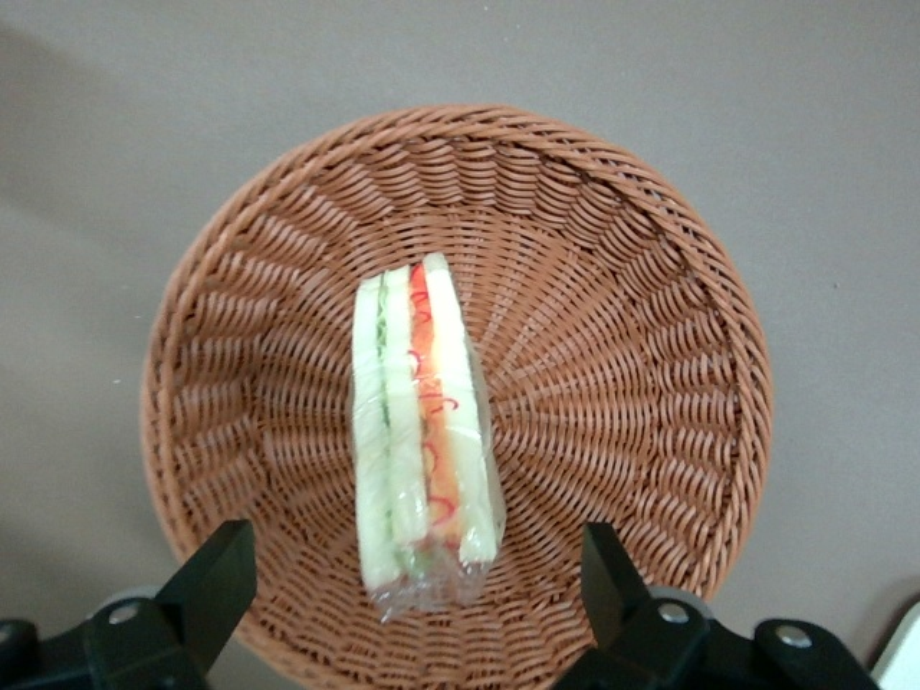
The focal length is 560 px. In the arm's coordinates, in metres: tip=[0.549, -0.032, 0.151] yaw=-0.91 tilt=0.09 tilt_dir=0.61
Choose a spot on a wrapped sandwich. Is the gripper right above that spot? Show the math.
Wrapped sandwich: pixel (420, 433)
Spot straight below the gripper: (427, 499)
Gap right in the image ~ -0.004 m
Gap up in the image ~ 0.019 m
Image right, in the arm's axes = (cos(yaw), sin(yaw)) = (cos(-0.91), sin(-0.91)) = (0.614, -0.790)
Image up, in the arm's axes = (-sin(yaw), cos(yaw)) = (0.790, 0.614)
Move = gap right * image right + gap up * image up = -0.004 * (0.614, -0.790) + 0.019 * (0.790, 0.614) = (0.013, 0.015) m
Goal = tip + move = (0.549, -0.032) + (0.013, 0.015) = (0.562, -0.017) m
Length of the move = sqrt(0.013**2 + 0.015**2) = 0.01985 m
Lined up (within 0.02 m)? 0.01985 < 0.02, so yes
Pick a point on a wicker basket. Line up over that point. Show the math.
Wicker basket: pixel (633, 361)
Spot straight below the gripper: (427, 499)
Gap right in the image ~ 0.103 m
Gap up in the image ~ 0.036 m
Image right, in the arm's axes = (cos(yaw), sin(yaw)) = (cos(-0.91), sin(-0.91)) = (0.614, -0.790)
Image up, in the arm's axes = (-sin(yaw), cos(yaw)) = (0.790, 0.614)
Move = gap right * image right + gap up * image up = 0.103 * (0.614, -0.790) + 0.036 * (0.790, 0.614) = (0.092, -0.059) m
Goal = tip + move = (0.549, -0.032) + (0.092, -0.059) = (0.641, -0.091) m
Length of the move = sqrt(0.092**2 + (-0.059)**2) = 0.109 m
Lined up before the move (within 0.02 m)? 0.109 >= 0.02, so no
